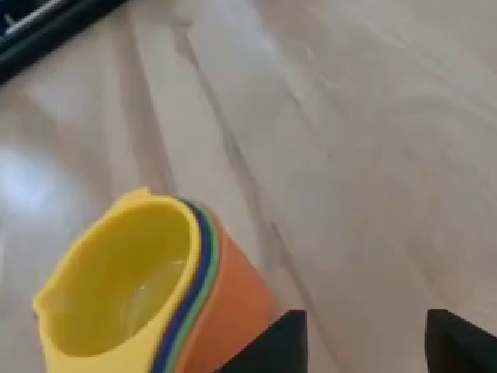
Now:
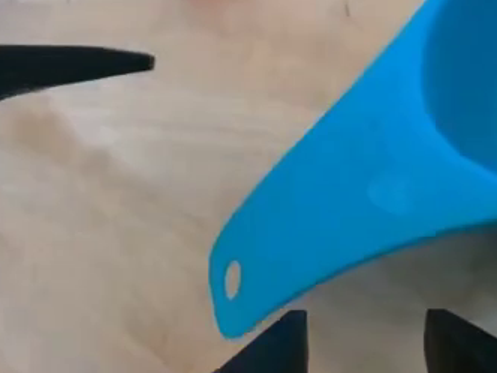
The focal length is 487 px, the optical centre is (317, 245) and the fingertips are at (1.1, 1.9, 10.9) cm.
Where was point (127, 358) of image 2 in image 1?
[399, 270]
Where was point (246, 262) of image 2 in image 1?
out of view
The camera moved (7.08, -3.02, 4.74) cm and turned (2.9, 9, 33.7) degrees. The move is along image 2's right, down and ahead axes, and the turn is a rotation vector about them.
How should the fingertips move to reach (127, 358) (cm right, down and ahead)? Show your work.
Match in image 1: (399, 270)
Lens distortion: small
With the camera's turn undone = (399, 270) rotated by (-2.9, -9, -33.7) degrees = (333, 265)
Shift in x = 333 - 127 = 206 px
Pixels from centre = 333 - 317 = 16 px
Depth = (focal length · move right - pixels from centre · move ahead) / shift = (487 · 7.08 - 16 · 4.74) / 206 = (3447.96 - 75.84) / 206 = 3372.12 / 206 = 16.4 cm
Right of the camera = (x - centre x) · depth / focal length = (127 - 317) · 16.4 / 487 = -6.4 cm
Down from the camera = (y - centre y) · depth / focal length = (358 - 245) · 16.4 / 487 = 3.8 cm
From the fingertips = (right, down, depth) - fingertips = (-6.4, 3.8, 16.4) - (1.1, 1.9, 10.9) = (-7.5, 1.9, 5.5) cm
Between the fingers? no
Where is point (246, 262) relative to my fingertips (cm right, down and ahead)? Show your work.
Match in image 1: out of view, so can't triangulate
Depth by eye ≈ 11.4 cm
Right of the camera = (x - centre x) · depth / focal length = (246 - 317) · 11.4 / 487 = -1.7 cm
Down from the camera = (y - centre y) · depth / focal length = (262 - 245) · 11.4 / 487 = 0.4 cm
From the fingertips = (right, down, depth) - fingertips = (-1.7, 0.4, 11.4) - (1.1, 1.9, 10.9) = (-2.8, -1.5, 0.5) cm
Between the fingers? maybe
